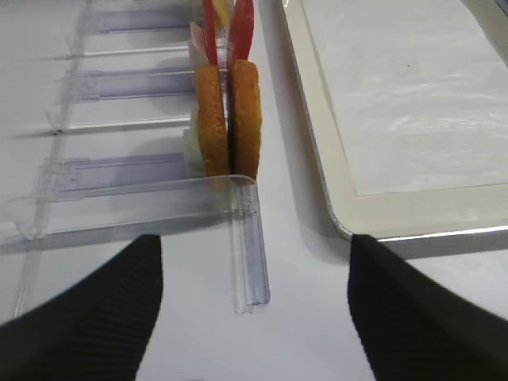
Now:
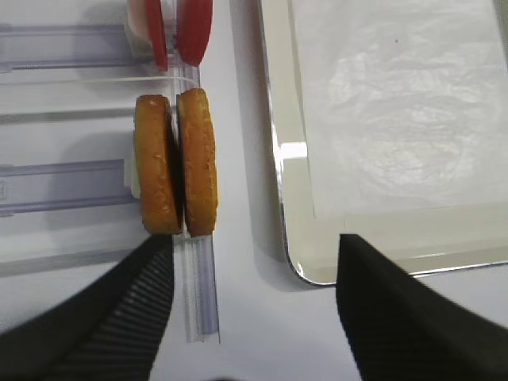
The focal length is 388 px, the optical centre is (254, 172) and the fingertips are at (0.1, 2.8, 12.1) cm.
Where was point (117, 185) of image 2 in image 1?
[175, 172]
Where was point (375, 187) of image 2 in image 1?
[410, 171]
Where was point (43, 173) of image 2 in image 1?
[113, 166]
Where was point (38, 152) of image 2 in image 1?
[112, 151]
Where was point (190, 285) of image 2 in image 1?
[238, 257]
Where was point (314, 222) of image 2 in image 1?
[357, 200]
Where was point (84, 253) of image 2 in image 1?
[142, 223]
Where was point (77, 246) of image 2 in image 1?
[136, 218]
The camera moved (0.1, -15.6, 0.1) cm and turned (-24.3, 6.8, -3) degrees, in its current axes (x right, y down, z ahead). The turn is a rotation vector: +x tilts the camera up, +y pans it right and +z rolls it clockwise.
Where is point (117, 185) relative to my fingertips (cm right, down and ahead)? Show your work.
Same point in image 1: (175, 172)
Lens distortion: small
Corrected for the turn = (175, 172) rotated by (24.3, -6.8, 3) degrees = (119, -13)
Shift in y = -13 - 185 = -198 px
Pixels from centre = -13 - 172 = -185 px
Depth = (focal length * move down - pixels from centre * move ahead) / shift = (388 * (-15.6) - (-185) * 0.1) / (-198) = (-6052.8 - (-18.5)) / (-198) = -6034.3 / (-198) = 30.5 cm
Right of the camera = (x - centre x) * depth / focal length = (117 - 254) * 30.5 / 388 = -10.8 cm
Down from the camera = (y - centre y) * depth / focal length = (185 - 172) * 30.5 / 388 = 1.0 cm
Offset = (right, down, depth) - fingertips = (-10.8, 1.0, 30.5) - (0.1, 2.8, 12.1) = (-10.9, -1.8, 18.4) cm
Between the fingers? no
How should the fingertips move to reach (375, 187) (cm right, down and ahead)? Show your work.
Same point in image 1: (410, 171)
Lens distortion: small
Corrected for the turn = (410, 171) rotated by (24.3, -6.8, 3) degrees = (374, 7)
Shift in y = 7 - 187 = -180 px
Pixels from centre = 7 - 172 = -165 px
Depth = (focal length * move down - pixels from centre * move ahead) / shift = (388 * (-15.6) - (-165) * 0.1) / (-180) = (-6052.8 - (-16.5)) / (-180) = -6036.3 / (-180) = 33.5 cm
Right of the camera = (x - centre x) * depth / focal length = (375 - 254) * 33.5 / 388 = 10.4 cm
Down from the camera = (y - centre y) * depth / focal length = (187 - 172) * 33.5 / 388 = 1.3 cm
Offset = (right, down, depth) - fingertips = (10.4, 1.3, 33.5) - (0.1, 2.8, 12.1) = (10.3, -1.5, 21.4) cm
Between the fingers? no
